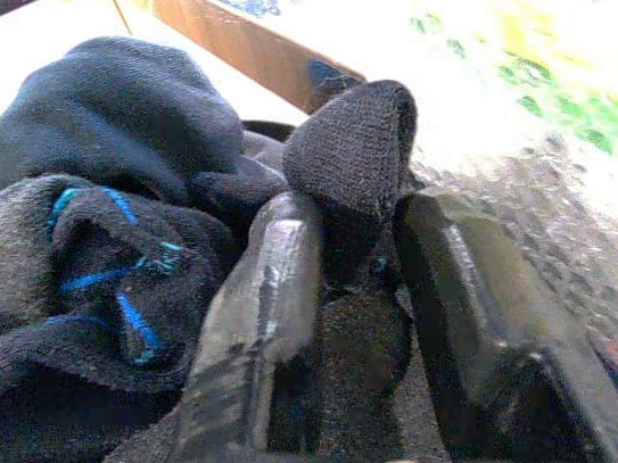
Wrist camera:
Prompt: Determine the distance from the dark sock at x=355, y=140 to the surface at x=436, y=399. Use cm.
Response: 4.9

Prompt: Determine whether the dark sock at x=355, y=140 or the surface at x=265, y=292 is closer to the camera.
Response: surface at x=265, y=292

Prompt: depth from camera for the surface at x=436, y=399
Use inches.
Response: 2.8

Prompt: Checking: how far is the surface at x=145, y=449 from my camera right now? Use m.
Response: 0.080

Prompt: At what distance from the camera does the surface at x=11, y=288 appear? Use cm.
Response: 9.8

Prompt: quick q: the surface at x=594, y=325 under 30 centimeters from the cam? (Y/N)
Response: Y

